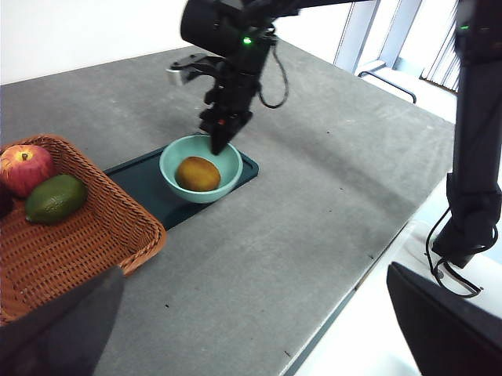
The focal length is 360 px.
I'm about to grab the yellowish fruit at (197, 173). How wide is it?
roughly 0.070 meters
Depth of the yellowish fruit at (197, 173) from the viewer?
roughly 0.567 meters
